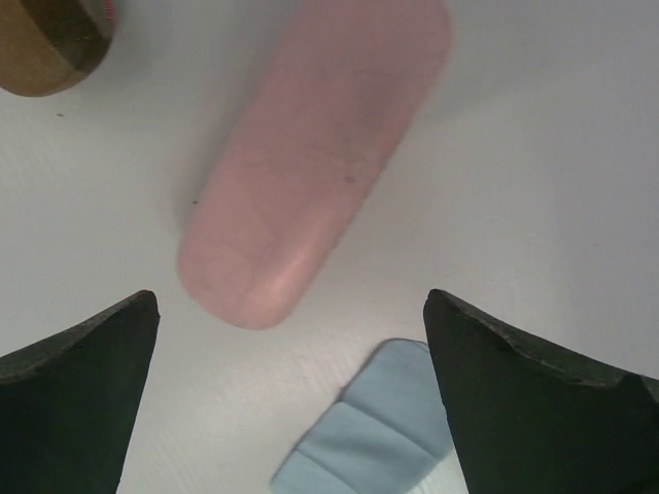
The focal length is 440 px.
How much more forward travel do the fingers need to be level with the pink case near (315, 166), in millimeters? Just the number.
53

